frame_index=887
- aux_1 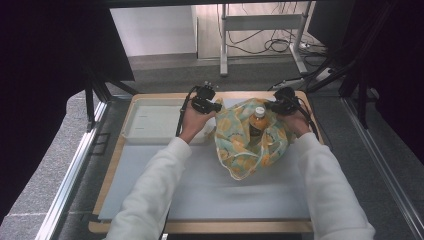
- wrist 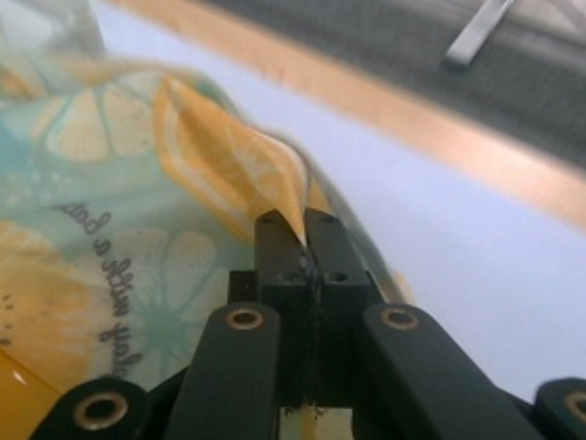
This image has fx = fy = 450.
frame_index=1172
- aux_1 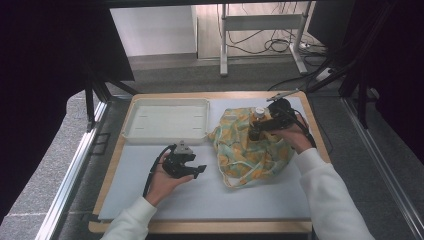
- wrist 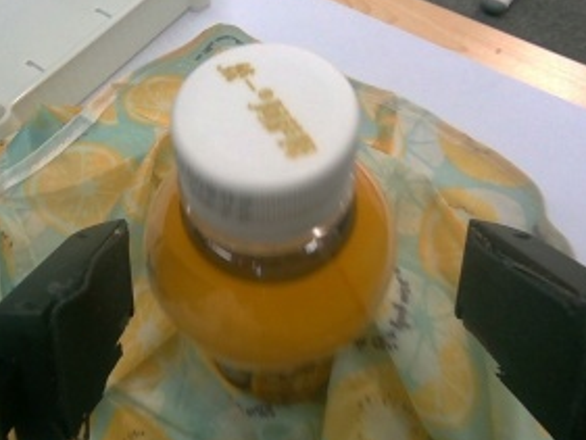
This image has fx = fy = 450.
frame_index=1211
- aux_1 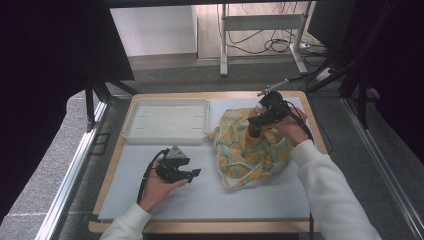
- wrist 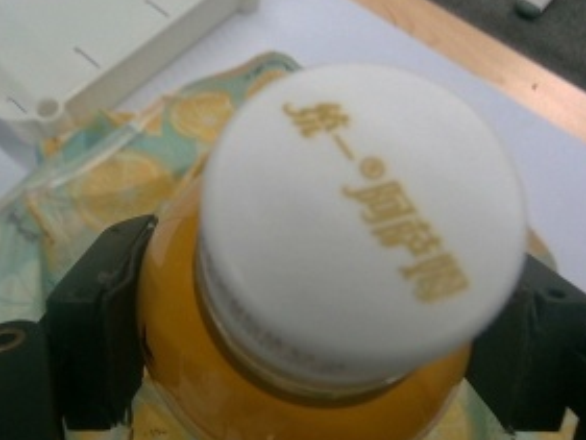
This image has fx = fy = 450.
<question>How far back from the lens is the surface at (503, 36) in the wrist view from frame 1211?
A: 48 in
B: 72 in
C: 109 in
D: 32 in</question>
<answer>A</answer>
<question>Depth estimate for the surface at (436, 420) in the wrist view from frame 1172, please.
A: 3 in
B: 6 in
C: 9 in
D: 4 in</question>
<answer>B</answer>
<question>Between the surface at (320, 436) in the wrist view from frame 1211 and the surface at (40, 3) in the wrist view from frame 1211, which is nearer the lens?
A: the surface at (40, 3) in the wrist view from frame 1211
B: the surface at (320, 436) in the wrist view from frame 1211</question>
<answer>B</answer>
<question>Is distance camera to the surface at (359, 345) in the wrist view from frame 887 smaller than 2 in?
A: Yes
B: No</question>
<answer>B</answer>
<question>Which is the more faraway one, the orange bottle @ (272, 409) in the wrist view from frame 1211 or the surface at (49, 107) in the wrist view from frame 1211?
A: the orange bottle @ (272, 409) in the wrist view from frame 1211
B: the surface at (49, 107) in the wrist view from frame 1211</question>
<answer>B</answer>
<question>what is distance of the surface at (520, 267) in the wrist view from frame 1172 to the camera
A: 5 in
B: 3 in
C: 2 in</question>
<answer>B</answer>
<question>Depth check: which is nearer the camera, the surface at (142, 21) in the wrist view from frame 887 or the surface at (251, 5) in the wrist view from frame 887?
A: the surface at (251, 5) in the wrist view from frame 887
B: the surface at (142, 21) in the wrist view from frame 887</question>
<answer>B</answer>
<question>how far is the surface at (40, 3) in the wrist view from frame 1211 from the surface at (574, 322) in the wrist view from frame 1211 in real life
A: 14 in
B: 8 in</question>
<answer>A</answer>
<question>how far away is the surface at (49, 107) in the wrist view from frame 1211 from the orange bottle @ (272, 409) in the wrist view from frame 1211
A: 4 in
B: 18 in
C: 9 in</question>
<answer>C</answer>
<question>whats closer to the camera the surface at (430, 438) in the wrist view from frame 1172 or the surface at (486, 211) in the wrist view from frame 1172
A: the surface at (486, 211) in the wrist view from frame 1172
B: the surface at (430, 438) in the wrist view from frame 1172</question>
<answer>B</answer>
